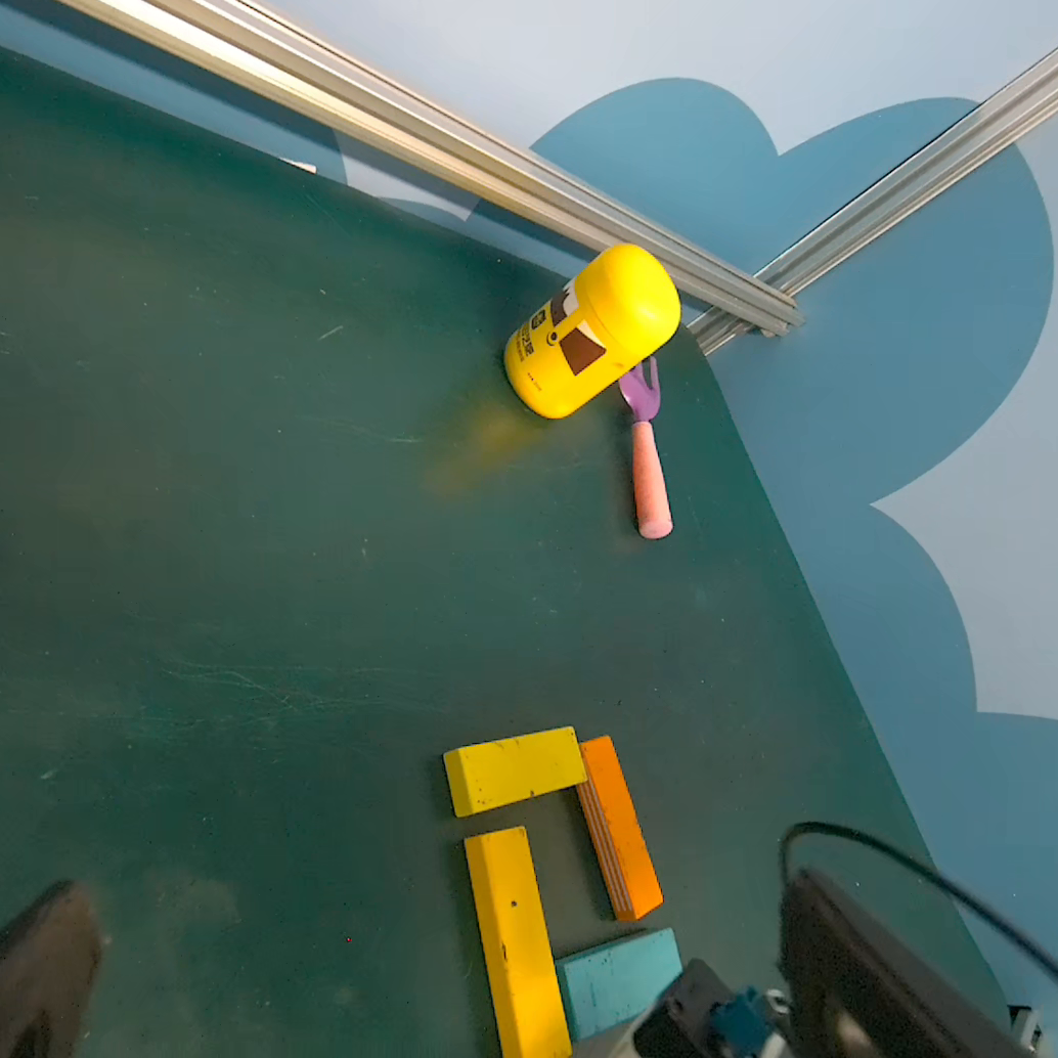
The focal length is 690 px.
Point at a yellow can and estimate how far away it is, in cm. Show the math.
Position in the image: (610, 318)
Edges: (558, 292), (625, 371)
Span in pixels = sqrt((625 - 558)^2 + (371 - 292)^2) = 104 px
Physical span ≈ 6.6 cm
Depth = focal length * physical span / span in pixels = 690 * 6.6 / 104 = 43.8 cm
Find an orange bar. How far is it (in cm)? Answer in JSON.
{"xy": [604, 795], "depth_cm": 37.3}
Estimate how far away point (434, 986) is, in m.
0.286
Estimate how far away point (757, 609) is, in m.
0.597
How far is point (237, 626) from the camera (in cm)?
29.4
